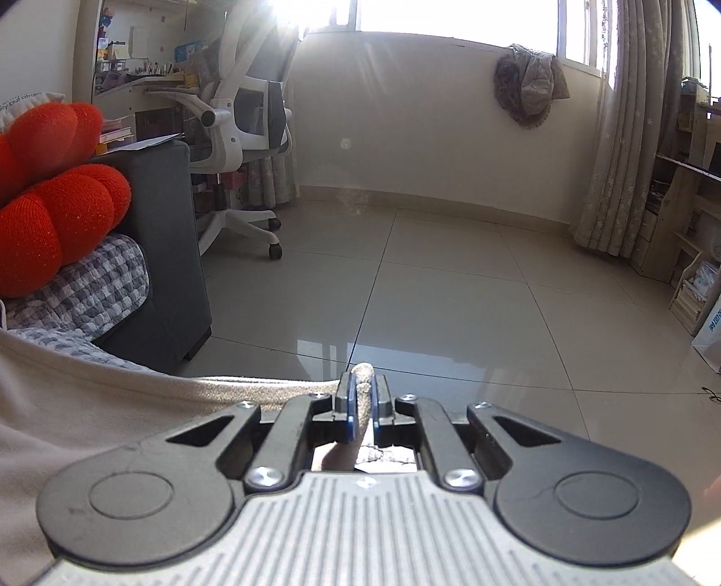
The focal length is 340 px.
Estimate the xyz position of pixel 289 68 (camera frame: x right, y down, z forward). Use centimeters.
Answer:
(-29.5, -91.4, 107.8)

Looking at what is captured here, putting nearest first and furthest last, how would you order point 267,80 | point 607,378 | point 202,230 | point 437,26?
1. point 607,378
2. point 267,80
3. point 202,230
4. point 437,26

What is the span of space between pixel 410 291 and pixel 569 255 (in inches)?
41.38

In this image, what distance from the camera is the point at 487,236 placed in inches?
64.92

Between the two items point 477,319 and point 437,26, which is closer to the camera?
point 477,319

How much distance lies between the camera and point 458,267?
1320mm

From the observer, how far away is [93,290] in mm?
392

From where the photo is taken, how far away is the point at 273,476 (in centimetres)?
5.8

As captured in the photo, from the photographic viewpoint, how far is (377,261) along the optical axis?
132.1 cm

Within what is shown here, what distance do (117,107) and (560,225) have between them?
89.45 inches

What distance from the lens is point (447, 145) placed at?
170.5 centimetres

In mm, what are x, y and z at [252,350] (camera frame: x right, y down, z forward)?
(-292, 136, 840)

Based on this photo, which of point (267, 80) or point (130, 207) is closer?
point (130, 207)

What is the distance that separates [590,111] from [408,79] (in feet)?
3.57

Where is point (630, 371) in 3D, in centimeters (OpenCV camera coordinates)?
(84.7, 23.2, 79.4)

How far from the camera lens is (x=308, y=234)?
1.52 meters

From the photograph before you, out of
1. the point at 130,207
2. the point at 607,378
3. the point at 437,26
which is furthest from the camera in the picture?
the point at 437,26

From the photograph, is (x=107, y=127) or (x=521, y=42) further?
(x=521, y=42)

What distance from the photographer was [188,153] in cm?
59.9

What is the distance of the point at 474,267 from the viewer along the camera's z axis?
1.33 m

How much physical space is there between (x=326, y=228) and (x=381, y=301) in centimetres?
66.6

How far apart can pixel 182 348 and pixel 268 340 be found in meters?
0.24

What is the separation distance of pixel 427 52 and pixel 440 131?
0.48 m
